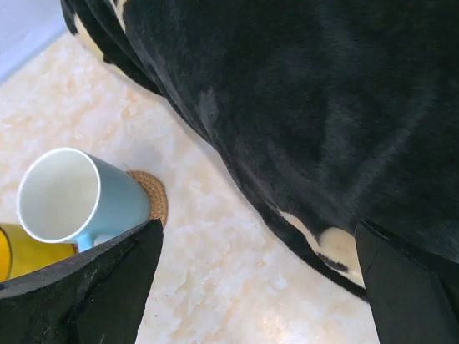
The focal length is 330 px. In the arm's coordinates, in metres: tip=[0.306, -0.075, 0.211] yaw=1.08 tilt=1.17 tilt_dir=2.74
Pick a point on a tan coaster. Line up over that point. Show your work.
Tan coaster: at (151, 184)
Spot straight below the gripper: (294, 249)
Error right in the picture ~ -0.169 m
Error up in the picture ~ 0.077 m
Picture right, in the arm's axes = (cos(yaw), sin(yaw)) = (cos(1.08), sin(1.08)) = (0.471, 0.882)
Picture up, in the arm's axes = (-sin(yaw), cos(yaw)) = (-0.882, 0.471)
Move = error right * picture right + error up * picture up = -0.169 * (0.471, 0.882) + 0.077 * (-0.882, 0.471) = (-0.148, -0.113) m
New position = tip + move = (0.306, -0.075) + (-0.148, -0.113) = (0.158, -0.188) m
Length of the move = sqrt((-0.148)**2 + (-0.113)**2) = 0.186 m
Lined up to begin with (within 0.02 m)? 0.186 >= 0.02, so no
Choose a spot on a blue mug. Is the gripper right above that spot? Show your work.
Blue mug: at (75, 198)
Spot straight below the gripper: (294, 249)
Error right in the picture ~ -0.221 m
Error up in the picture ~ 0.051 m
Picture right, in the arm's axes = (cos(yaw), sin(yaw)) = (cos(1.08), sin(1.08)) = (0.471, 0.882)
Picture up, in the arm's axes = (-sin(yaw), cos(yaw)) = (-0.882, 0.471)
Move = error right * picture right + error up * picture up = -0.221 * (0.471, 0.882) + 0.051 * (-0.882, 0.471) = (-0.149, -0.171) m
New position = tip + move = (0.306, -0.075) + (-0.149, -0.171) = (0.157, -0.246) m
Length of the move = sqrt((-0.149)**2 + (-0.171)**2) = 0.227 m
Lined up (within 0.02 m)? 0.227 >= 0.02, so no
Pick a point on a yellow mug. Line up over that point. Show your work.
Yellow mug: at (22, 255)
Spot straight below the gripper: (294, 249)
Error right in the picture ~ -0.247 m
Error up in the picture ~ -0.007 m
Picture right, in the arm's axes = (cos(yaw), sin(yaw)) = (cos(1.08), sin(1.08)) = (0.471, 0.882)
Picture up, in the arm's axes = (-sin(yaw), cos(yaw)) = (-0.882, 0.471)
Move = error right * picture right + error up * picture up = -0.247 * (0.471, 0.882) + (-0.007) * (-0.882, 0.471) = (-0.110, -0.221) m
New position = tip + move = (0.306, -0.075) + (-0.110, -0.221) = (0.196, -0.296) m
Length of the move = sqrt((-0.110)**2 + (-0.221)**2) = 0.247 m
Lined up to begin with (within 0.02 m)? 0.247 >= 0.02, so no
